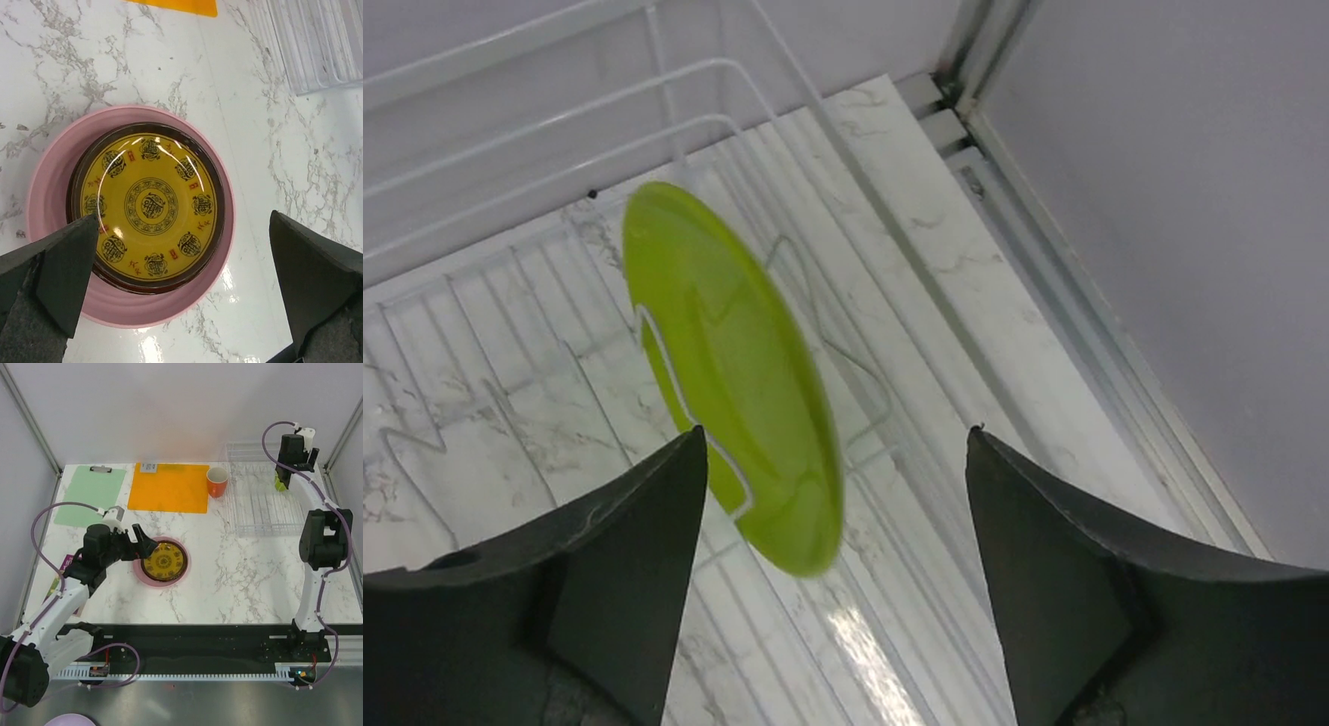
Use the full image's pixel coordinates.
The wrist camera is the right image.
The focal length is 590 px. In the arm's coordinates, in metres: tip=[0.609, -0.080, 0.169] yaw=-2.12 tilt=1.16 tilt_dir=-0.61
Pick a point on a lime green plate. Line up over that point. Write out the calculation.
Lime green plate: pixel (734, 372)
Where the gripper would land: (829, 454)
Gap right in the image ≈ -0.027 m
Gap up in the image ≈ 0.030 m
Image right, in the arm's axes = (cos(yaw), sin(yaw)) = (cos(-2.12), sin(-2.12)) = (-0.522, -0.853)
Image up, in the arm's axes = (-sin(yaw), cos(yaw)) = (0.853, -0.522)
Move = gap right × image right + gap up × image up = -0.027 × (-0.522, -0.853) + 0.030 × (0.853, -0.522) = (0.040, 0.007) m
New position = tip + move = (0.609, -0.080) + (0.040, 0.007) = (0.649, -0.073) m
Distance to move = √(0.040² + 0.007²) = 0.041 m
Lined up before moving (within 0.02 m)? 0.041 ≥ 0.02, so no
